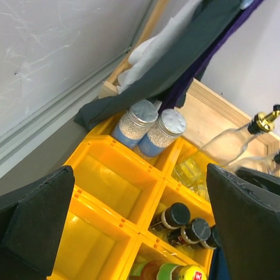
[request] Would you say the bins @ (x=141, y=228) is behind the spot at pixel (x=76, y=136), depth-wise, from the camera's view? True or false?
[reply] False
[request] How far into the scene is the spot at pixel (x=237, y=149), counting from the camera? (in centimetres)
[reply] Its depth is about 40.3 centimetres.
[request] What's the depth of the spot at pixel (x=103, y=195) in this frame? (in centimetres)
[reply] I'd estimate 46.5 centimetres.
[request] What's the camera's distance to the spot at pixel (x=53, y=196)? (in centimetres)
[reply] Close to 11.5 centimetres.
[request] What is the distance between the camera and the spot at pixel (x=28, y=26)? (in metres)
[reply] The camera is 0.343 metres from the spot at pixel (x=28, y=26).
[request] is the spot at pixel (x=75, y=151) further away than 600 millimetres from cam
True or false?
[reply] False
